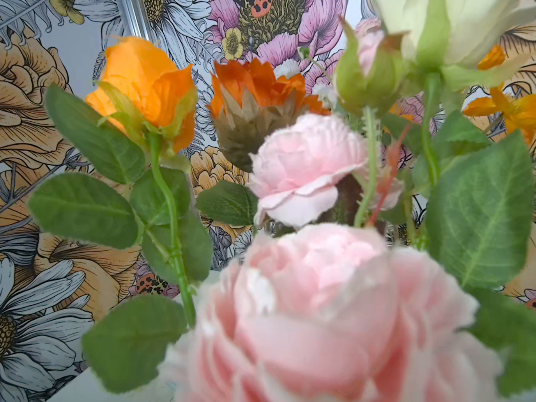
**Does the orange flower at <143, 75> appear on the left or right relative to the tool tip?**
left

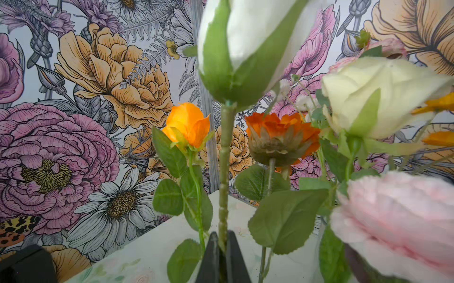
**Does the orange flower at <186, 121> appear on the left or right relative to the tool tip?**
left

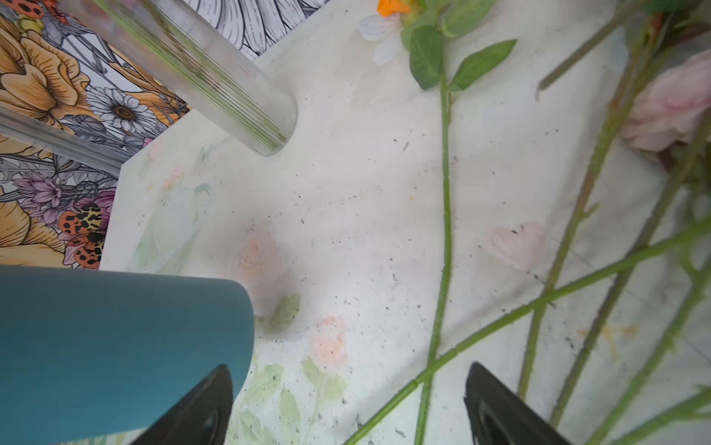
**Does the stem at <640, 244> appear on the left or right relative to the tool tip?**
right

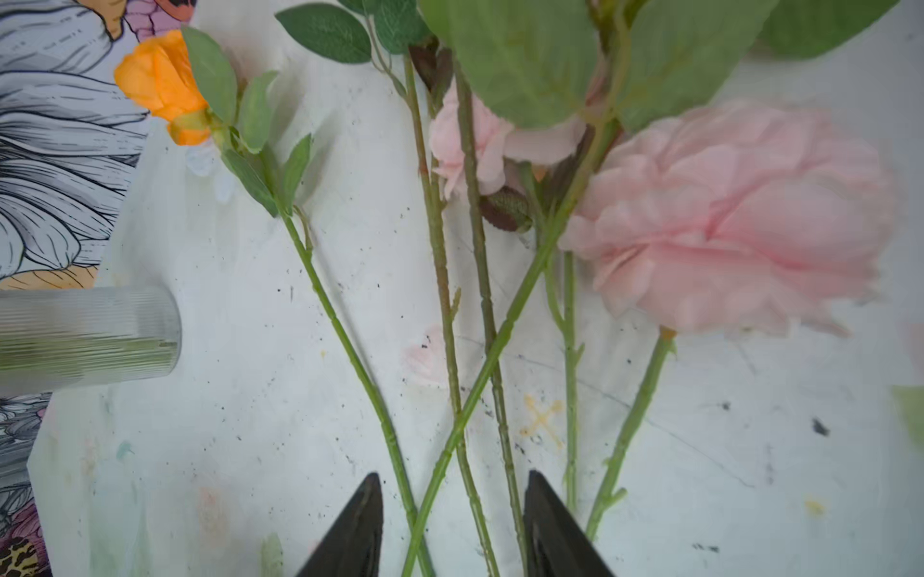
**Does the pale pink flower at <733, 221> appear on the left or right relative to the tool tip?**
right

